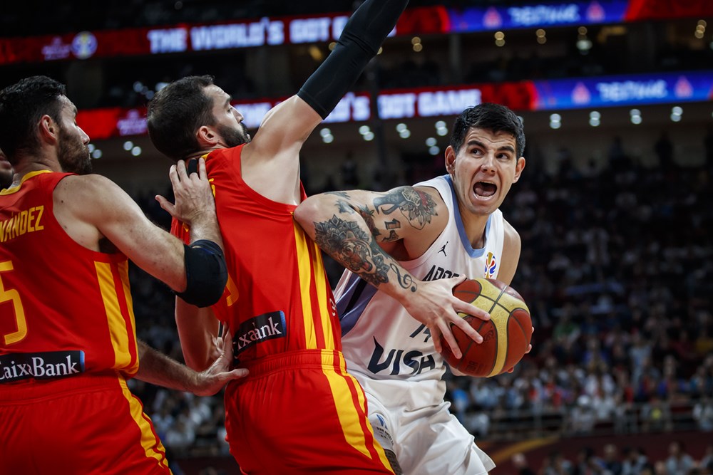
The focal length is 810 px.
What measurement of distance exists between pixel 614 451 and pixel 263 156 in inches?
399

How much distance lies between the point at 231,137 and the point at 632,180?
63.3 feet

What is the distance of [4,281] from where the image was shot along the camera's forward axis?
3014mm

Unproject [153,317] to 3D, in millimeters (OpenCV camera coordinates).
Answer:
(-4703, 1868, 18812)

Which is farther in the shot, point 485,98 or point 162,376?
point 485,98

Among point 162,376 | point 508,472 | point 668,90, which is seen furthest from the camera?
point 668,90

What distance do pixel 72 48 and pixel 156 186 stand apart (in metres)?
4.72

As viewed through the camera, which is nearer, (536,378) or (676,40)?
(536,378)

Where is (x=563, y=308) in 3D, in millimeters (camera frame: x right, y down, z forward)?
(4303, 1481, 16859)

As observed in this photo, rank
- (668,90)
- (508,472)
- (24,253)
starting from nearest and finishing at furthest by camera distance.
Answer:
(24,253)
(508,472)
(668,90)

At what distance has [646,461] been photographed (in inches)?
448

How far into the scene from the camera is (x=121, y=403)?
9.96ft

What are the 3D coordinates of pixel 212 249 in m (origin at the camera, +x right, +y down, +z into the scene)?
(-0.54, 0.05, 3.03)

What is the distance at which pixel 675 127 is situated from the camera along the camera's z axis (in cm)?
2494

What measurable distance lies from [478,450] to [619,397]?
9.41 m

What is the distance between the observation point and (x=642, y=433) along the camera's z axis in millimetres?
12117

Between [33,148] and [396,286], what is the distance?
5.05 ft

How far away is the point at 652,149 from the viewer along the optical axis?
942 inches

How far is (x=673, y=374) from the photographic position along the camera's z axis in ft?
43.4

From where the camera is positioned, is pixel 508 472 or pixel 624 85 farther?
pixel 624 85

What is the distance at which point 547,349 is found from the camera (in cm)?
1498

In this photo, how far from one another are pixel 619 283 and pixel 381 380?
49.1 ft

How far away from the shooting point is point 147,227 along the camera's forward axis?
298 centimetres
